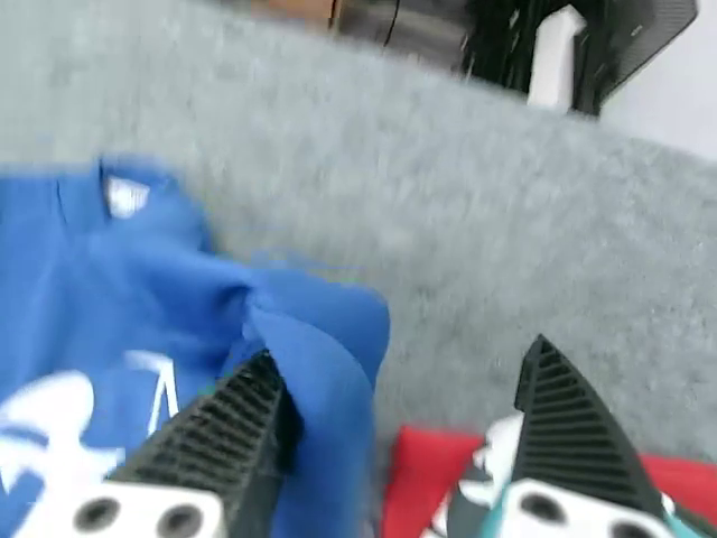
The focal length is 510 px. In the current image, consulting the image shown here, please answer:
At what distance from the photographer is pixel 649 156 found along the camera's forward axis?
0.961 ft

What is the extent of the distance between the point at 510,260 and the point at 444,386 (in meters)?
0.074

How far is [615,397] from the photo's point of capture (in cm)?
25.4

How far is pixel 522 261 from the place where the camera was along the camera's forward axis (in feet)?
0.873

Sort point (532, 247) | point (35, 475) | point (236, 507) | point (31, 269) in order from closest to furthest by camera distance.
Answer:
point (236, 507)
point (35, 475)
point (31, 269)
point (532, 247)

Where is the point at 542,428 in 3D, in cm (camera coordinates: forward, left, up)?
(9.4, -3.5, -3.1)

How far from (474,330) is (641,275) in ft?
0.325

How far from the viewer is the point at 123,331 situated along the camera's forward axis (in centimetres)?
21.4

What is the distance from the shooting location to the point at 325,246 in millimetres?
254

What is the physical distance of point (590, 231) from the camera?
27.6cm

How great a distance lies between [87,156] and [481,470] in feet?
0.759

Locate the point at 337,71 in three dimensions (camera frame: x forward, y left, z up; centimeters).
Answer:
(28.1, 0.8, 10.5)

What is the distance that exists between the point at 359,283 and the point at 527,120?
137 millimetres

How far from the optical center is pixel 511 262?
10.44 inches

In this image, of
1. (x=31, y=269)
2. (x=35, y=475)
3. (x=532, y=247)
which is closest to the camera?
(x=35, y=475)

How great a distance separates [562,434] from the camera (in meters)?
0.093

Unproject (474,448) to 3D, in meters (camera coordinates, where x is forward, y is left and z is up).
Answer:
(0.224, -0.054, -0.082)

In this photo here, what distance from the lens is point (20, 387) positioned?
209 millimetres

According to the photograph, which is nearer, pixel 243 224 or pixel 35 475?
pixel 35 475

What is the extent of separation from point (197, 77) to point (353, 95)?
0.083m

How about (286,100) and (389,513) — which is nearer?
(389,513)

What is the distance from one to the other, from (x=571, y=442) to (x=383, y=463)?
0.507ft

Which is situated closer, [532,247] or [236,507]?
[236,507]
